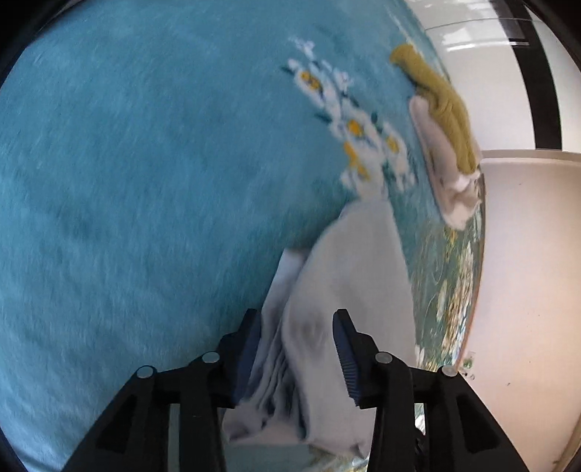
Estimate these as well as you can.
Is the surface at x=224, y=72 farther from the camera than the surface at x=365, y=168, or is it the other way around?

the surface at x=365, y=168

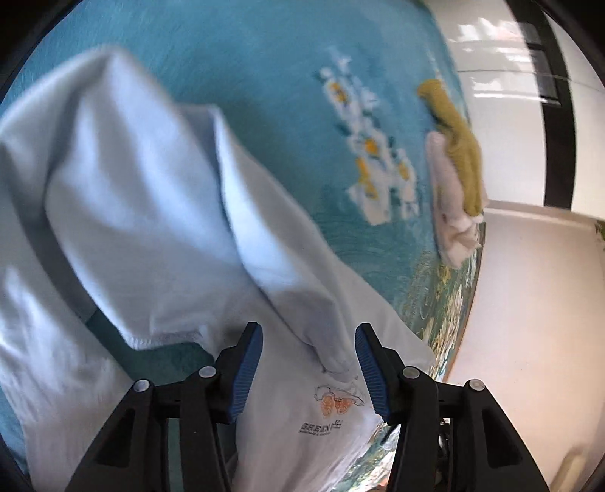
Is the surface at x=235, y=122 farther from the camera than the surface at x=422, y=214, or is it the other way around?

the surface at x=422, y=214

